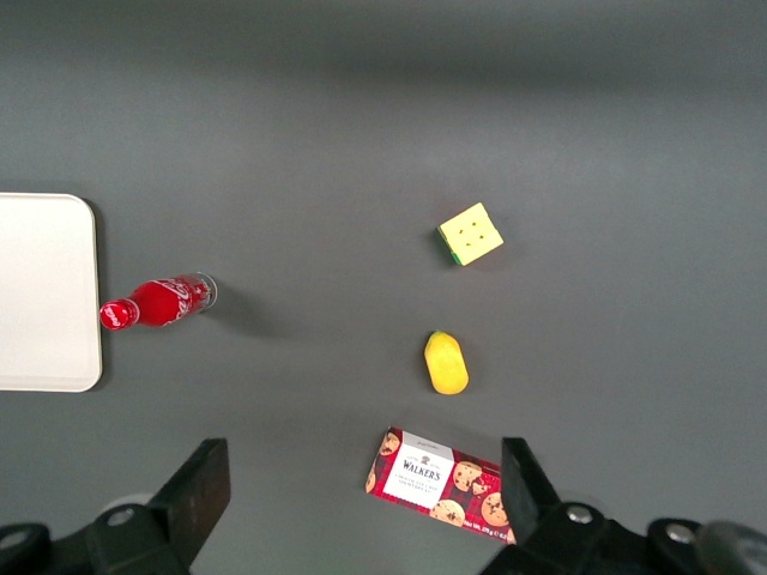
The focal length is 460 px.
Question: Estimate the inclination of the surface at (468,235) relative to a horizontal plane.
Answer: approximately 1 deg

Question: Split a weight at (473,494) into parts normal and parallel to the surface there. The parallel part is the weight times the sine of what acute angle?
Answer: approximately 3 deg

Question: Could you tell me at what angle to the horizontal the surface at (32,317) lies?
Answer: approximately 0 deg

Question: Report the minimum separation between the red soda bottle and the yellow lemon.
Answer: approximately 279 millimetres

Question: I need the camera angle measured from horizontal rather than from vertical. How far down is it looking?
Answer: approximately 85 deg

